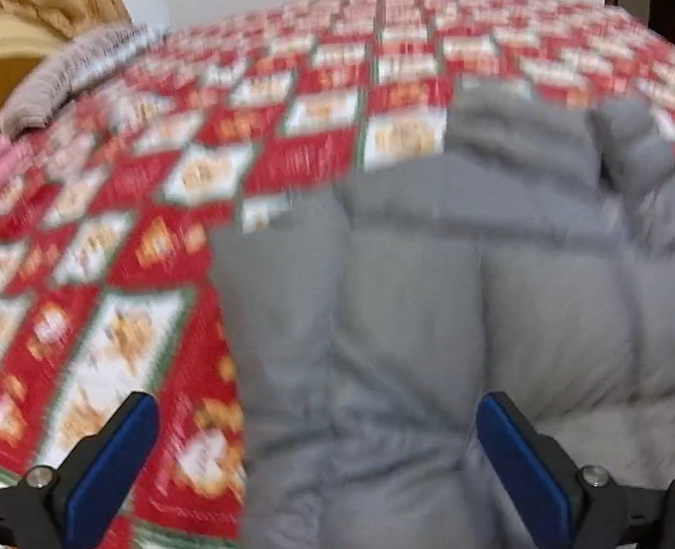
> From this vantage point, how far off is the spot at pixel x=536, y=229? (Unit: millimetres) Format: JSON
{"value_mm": 186}
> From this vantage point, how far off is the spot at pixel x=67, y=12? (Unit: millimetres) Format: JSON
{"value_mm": 927}
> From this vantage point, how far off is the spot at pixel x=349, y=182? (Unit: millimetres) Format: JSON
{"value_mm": 220}
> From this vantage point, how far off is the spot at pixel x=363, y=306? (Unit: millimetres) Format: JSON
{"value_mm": 174}
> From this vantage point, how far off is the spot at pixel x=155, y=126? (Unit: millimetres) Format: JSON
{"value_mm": 435}
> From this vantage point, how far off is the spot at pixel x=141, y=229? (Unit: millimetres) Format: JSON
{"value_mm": 300}
